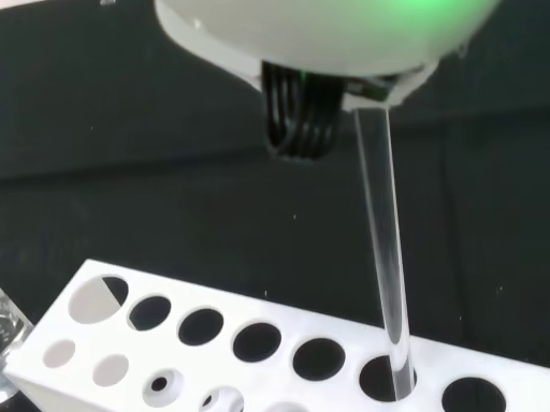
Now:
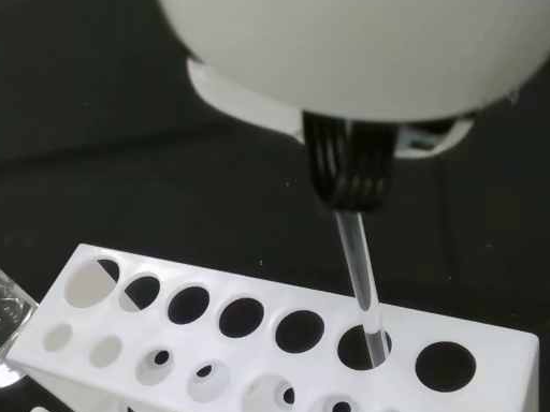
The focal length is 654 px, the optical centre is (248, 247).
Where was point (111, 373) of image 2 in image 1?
[116, 393]
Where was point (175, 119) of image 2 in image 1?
[181, 146]
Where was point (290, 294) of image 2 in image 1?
[309, 321]
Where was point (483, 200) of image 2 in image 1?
[494, 242]
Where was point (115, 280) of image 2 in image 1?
[121, 299]
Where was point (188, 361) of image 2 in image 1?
[199, 383]
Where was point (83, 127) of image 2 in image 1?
[86, 148]
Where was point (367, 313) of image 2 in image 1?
[397, 343]
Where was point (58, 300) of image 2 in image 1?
[62, 316]
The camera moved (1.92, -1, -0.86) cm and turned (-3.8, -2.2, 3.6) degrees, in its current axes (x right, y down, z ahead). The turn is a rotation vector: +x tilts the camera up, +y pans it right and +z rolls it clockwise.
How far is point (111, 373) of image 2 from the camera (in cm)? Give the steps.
Match in image 1: (116, 393)
Lens distortion: small
With the camera's turn undone = (116, 393) rotated by (3.8, 2.2, -3.6) degrees = (151, 354)
Disparity in x = 151 - 111 = 40 px
Pixels from centre = 151 - 248 = -97 px
Depth = (focal length * move right - pixels from centre * move ahead) / disparity = (654 * 1.92 - (-97) * (-0.86)) / 40 = (1255.68 - 83.42) / 40 = 1172.26 / 40 = 29.3 cm
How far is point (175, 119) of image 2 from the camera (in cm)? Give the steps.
Match in image 1: (181, 146)
Lens distortion: small
With the camera's turn undone = (181, 146) rotated by (3.8, 2.2, -3.6) degrees = (198, 105)
Disparity in x = 198 - 175 = 23 px
Pixels from centre = 198 - 248 = -50 px
Depth = (focal length * move right - pixels from centre * move ahead) / disparity = (654 * 1.92 - (-50) * (-0.86)) / 23 = (1255.68 - 43) / 23 = 1212.68 / 23 = 52.7 cm
